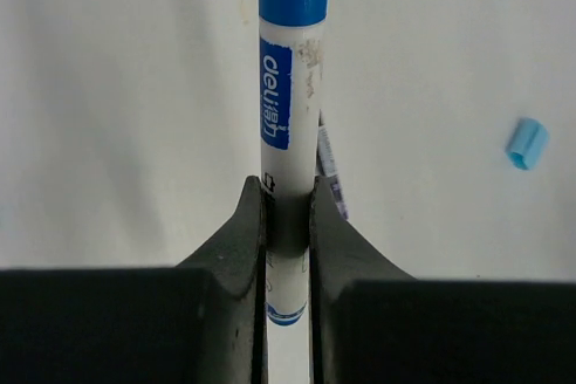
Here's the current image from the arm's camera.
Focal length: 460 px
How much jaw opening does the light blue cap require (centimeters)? ~2.7 cm
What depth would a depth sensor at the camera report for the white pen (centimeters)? ~11.0 cm
